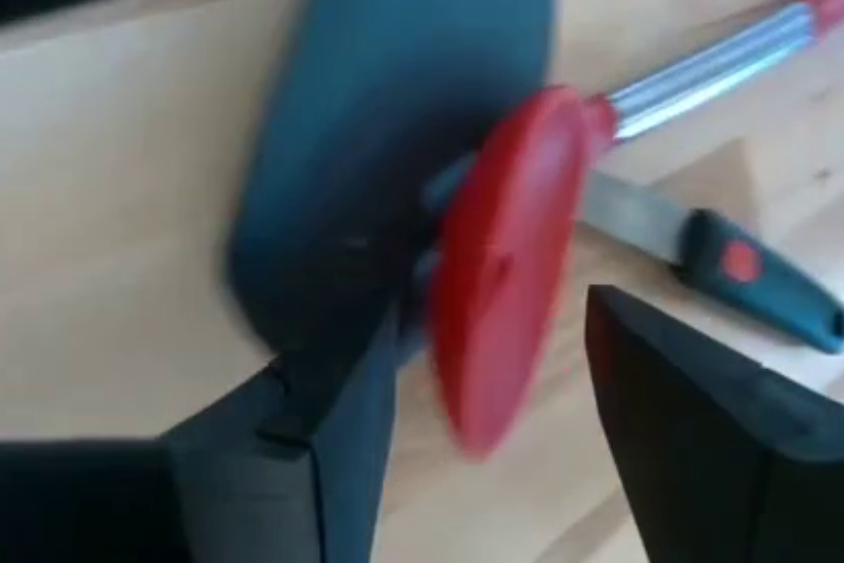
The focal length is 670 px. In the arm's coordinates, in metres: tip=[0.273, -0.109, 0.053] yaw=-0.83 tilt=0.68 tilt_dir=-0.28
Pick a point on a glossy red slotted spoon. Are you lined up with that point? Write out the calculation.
Glossy red slotted spoon: pixel (498, 279)
Spot straight below the gripper: (488, 314)
Gap right in the picture ≈ 0.005 m
Gap up in the picture ≈ 0.005 m
Picture right, in the arm's axes = (cos(yaw), sin(yaw)) = (cos(-0.83), sin(-0.83)) = (0.675, -0.738)
Picture up, in the arm's axes = (-sin(yaw), cos(yaw)) = (0.738, 0.675)
Move = gap right * picture right + gap up * picture up = 0.005 * (0.675, -0.738) + 0.005 * (0.738, 0.675) = (0.007, 0.000) m
New position = tip + move = (0.273, -0.109) + (0.007, 0.000) = (0.280, -0.109) m
Length of the move = sqrt(0.007^2 + 0.000^2) = 0.007 m
Lined up (within 0.02 m)? 0.007 < 0.02, so yes
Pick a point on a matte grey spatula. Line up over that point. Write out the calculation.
Matte grey spatula: pixel (394, 136)
Spot straight below the gripper: (488, 314)
Gap right in the picture ≈ 0.015 m (measured parallel to the ground, though from here the point appears left of the landing spot)
Gap up in the picture ≈ 0.035 m
Picture right, in the arm's axes = (cos(yaw), sin(yaw)) = (cos(-0.83), sin(-0.83)) = (0.675, -0.738)
Picture up, in the arm's axes = (-sin(yaw), cos(yaw)) = (0.738, 0.675)
Move = gap right * picture right + gap up * picture up = 0.015 * (0.675, -0.738) + 0.035 * (0.738, 0.675) = (0.036, 0.013) m
New position = tip + move = (0.273, -0.109) + (0.036, 0.013) = (0.309, -0.096) m
Length of the move = sqrt(0.036^2 + 0.013^2) = 0.038 m
Lined up already (within 0.02 m)? 0.038 >= 0.02, so no
